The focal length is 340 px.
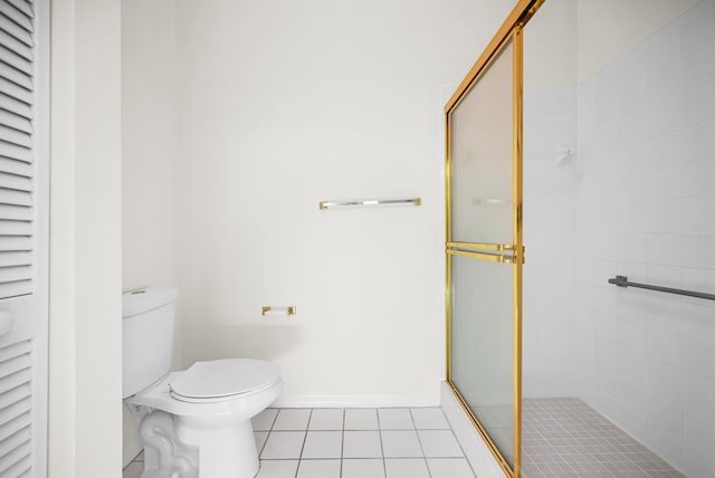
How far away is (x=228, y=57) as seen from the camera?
1.91 metres

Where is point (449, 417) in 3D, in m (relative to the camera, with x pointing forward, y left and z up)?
(1.73, -0.47, -0.92)

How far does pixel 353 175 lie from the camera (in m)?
1.91

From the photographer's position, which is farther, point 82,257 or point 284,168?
point 284,168

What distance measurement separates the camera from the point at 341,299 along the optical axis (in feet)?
6.31

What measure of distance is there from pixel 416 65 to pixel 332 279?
1302 millimetres

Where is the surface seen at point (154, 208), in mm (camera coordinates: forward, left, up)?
(1708, 1029, 156)

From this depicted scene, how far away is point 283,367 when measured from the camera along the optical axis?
6.30 ft

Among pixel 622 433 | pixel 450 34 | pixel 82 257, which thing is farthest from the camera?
pixel 450 34

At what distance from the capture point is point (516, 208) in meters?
1.07

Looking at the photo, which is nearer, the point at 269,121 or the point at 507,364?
the point at 507,364

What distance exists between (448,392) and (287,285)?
3.43 feet

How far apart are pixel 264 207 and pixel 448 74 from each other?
50.6 inches

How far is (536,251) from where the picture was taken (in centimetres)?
193

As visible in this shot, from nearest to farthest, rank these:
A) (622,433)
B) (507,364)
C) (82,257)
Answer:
(82,257) < (507,364) < (622,433)

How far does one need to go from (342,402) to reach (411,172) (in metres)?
1.36

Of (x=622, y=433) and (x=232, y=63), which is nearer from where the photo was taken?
(x=622, y=433)

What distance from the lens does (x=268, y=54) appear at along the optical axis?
6.26 feet

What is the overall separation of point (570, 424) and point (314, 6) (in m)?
2.59

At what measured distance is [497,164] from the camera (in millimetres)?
1224

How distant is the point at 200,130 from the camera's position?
192 cm

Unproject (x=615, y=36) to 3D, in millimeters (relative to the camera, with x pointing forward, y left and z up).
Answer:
(1680, -1285, 1012)

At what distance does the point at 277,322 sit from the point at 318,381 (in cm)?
41
